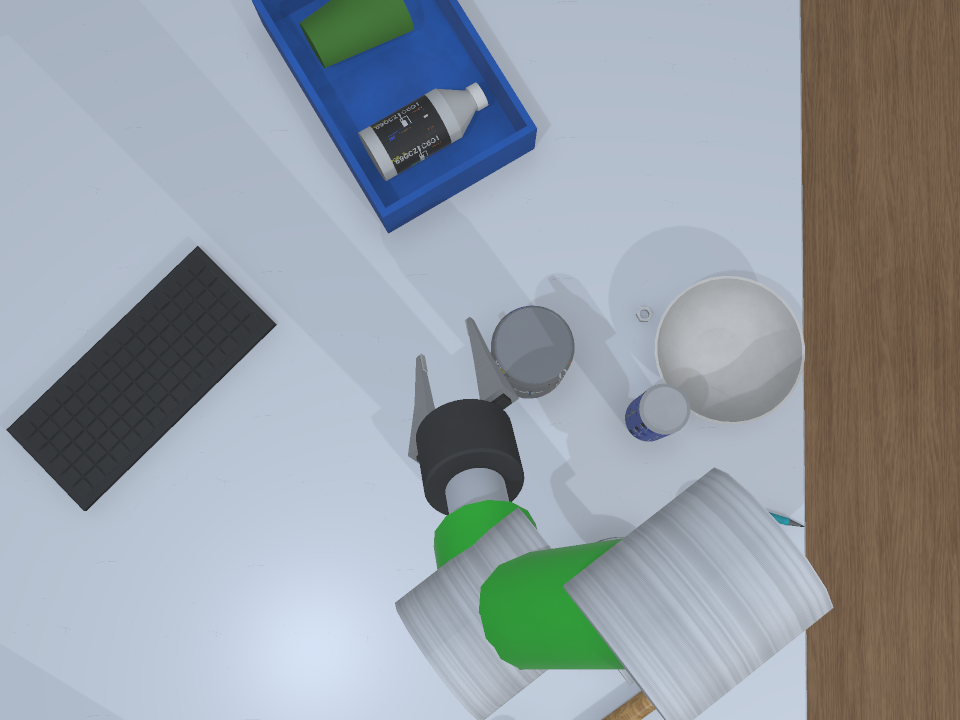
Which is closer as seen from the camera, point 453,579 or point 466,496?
point 453,579

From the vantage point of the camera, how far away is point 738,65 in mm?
1398

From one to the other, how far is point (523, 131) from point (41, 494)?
2.245ft

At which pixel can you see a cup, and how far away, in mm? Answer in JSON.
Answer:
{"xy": [354, 27], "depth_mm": 1330}

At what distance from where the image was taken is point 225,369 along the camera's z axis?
1.34m

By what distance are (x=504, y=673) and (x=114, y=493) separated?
0.72m

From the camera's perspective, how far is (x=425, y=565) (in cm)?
132.5

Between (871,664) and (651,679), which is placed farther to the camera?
(871,664)

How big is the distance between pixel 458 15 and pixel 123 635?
0.79 metres

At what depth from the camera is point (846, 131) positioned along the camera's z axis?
2.24 meters

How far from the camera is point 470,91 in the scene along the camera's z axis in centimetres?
134.5

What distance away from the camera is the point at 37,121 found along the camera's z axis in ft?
4.57

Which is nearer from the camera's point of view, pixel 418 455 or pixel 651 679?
pixel 651 679

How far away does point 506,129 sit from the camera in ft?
4.55

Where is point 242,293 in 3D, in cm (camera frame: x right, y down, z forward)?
(-27.4, -7.7, 135.2)

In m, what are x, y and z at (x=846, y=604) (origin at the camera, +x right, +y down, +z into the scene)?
(0.664, 0.443, 2.125)

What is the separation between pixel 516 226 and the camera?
4.510ft

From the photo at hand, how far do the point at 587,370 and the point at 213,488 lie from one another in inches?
17.66

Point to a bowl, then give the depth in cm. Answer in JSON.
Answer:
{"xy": [730, 349], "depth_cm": 135.1}
